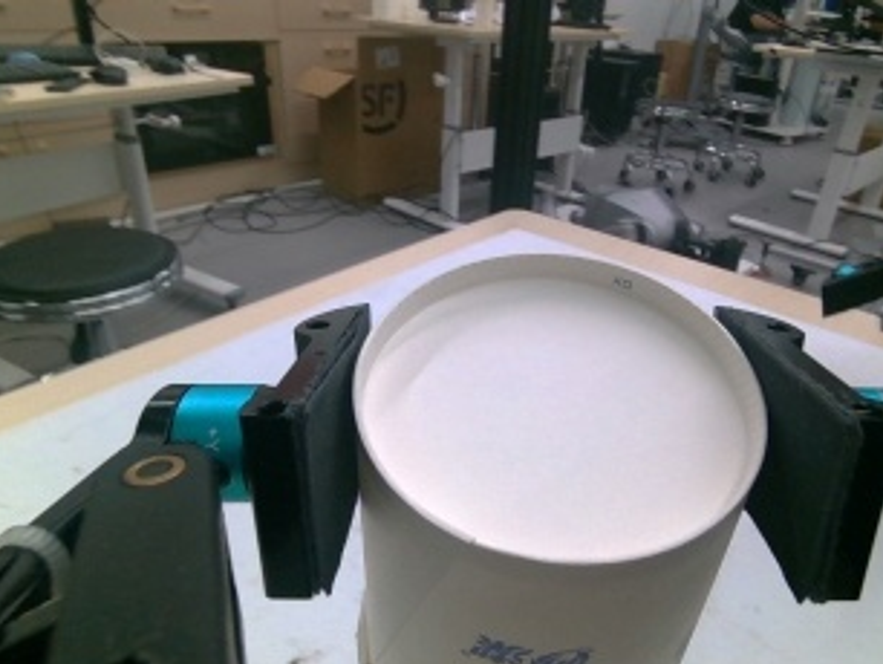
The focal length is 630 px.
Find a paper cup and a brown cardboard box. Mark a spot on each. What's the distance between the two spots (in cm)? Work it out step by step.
Paper cup: at (558, 405), depth ≈ 9.1 cm
Brown cardboard box: at (379, 99), depth ≈ 253.2 cm
Difference across the image ≈ 109.8 cm
Depth difference = 253.2 - 9.1 = 244.1 cm
Straight-line distance = √(difference across the image² + depth difference²) = √(109.8² + 244.1²) = 267.7 cm
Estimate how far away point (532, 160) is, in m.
1.500
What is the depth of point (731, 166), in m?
3.748
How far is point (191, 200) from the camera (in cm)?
260.4
